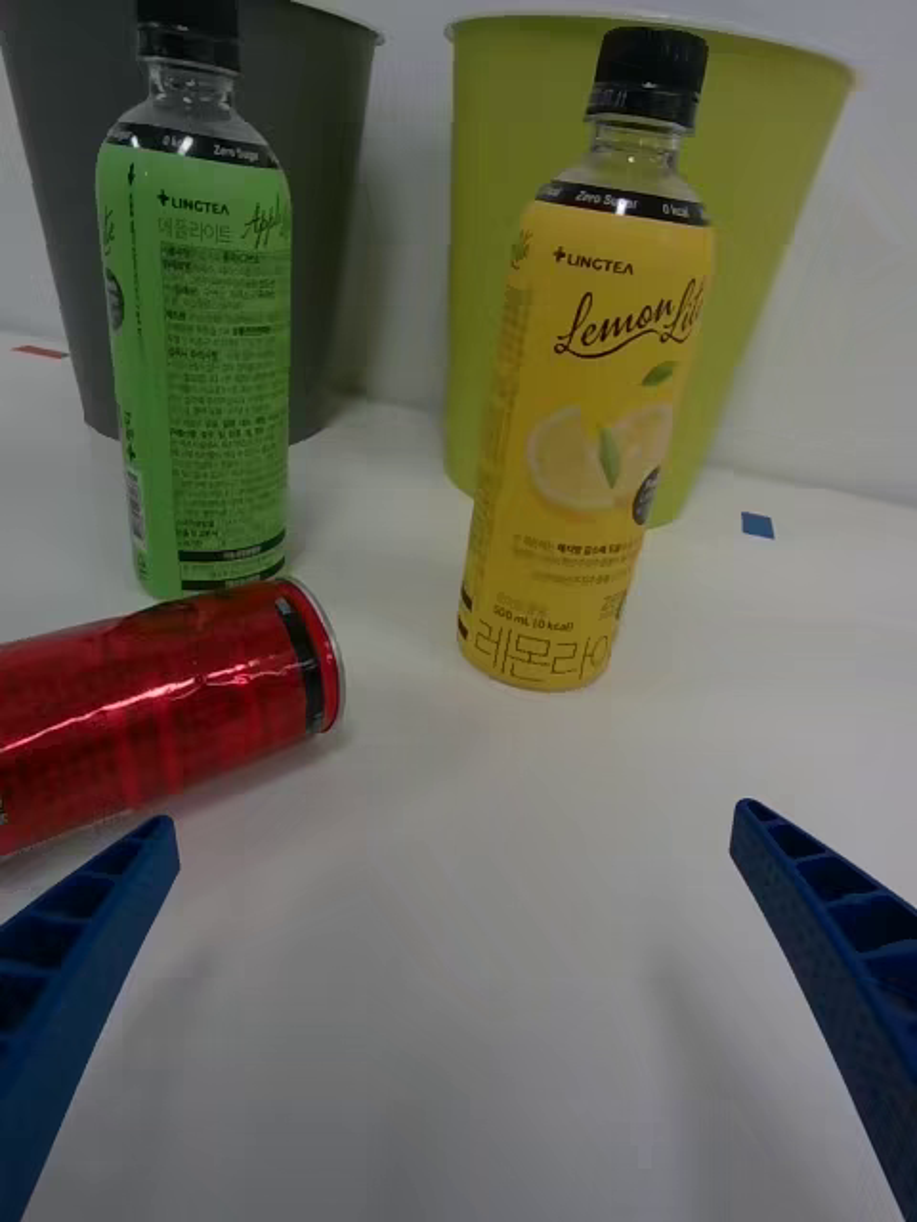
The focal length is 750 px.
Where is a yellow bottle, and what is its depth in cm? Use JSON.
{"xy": [606, 291], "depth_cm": 21.1}
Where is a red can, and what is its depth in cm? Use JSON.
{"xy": [86, 722], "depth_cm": 17.9}
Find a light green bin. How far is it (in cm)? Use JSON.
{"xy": [763, 128], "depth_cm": 32.0}
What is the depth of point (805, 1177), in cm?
15.4
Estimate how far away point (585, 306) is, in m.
0.21
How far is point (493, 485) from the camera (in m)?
0.26
